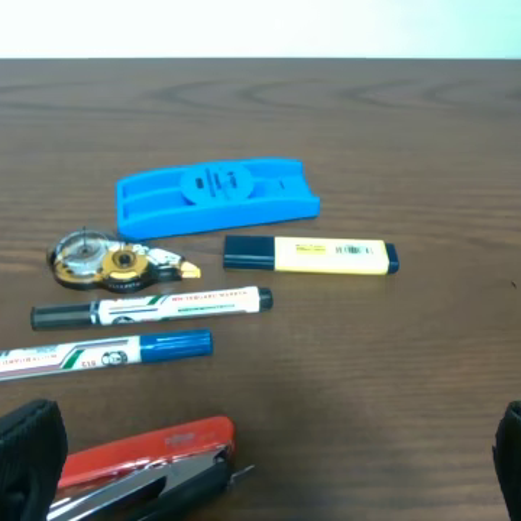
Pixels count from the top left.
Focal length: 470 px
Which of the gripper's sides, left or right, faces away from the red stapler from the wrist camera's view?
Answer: Right.
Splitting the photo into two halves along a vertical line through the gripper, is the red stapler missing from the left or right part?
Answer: Right.
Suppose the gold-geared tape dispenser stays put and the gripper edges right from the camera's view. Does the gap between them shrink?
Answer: No.
